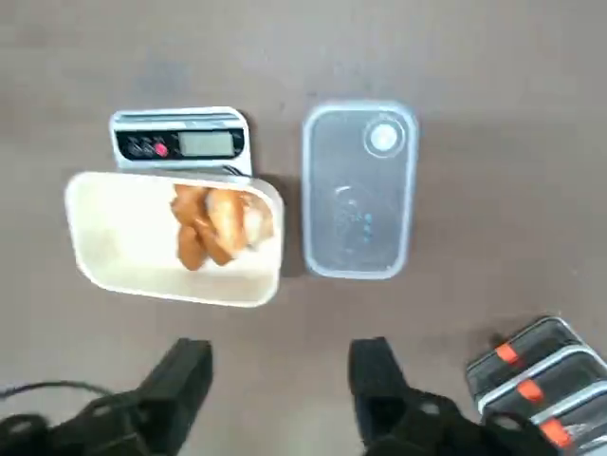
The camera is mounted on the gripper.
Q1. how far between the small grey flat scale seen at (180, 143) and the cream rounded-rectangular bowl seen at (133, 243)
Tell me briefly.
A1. My estimate is 5 inches.

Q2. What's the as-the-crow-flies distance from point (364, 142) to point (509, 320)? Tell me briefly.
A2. Best guess: 11 inches.

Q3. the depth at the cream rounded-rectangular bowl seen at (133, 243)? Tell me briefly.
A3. I'd estimate 16 inches.

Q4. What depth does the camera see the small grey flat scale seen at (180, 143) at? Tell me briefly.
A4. Maybe 15 inches.

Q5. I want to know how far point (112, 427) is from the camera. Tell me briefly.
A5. 3 inches, roughly.

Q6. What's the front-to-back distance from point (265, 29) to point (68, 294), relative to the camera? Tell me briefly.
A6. Around 6 inches deeper.

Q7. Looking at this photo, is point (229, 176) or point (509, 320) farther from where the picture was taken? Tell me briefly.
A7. Point (509, 320) sits farther back.

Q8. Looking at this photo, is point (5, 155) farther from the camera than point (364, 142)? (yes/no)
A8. Yes

